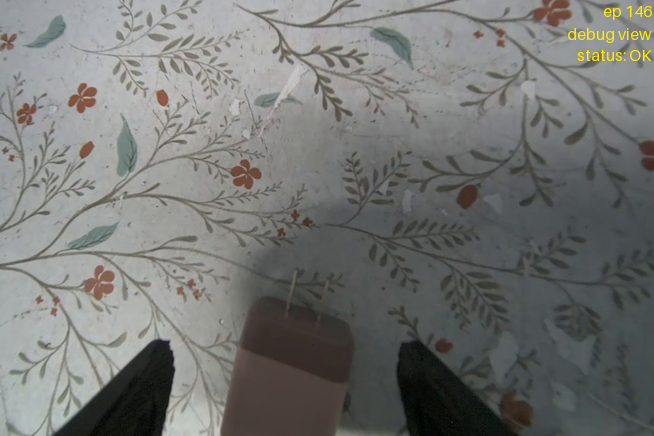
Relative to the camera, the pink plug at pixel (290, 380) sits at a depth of 10 cm.
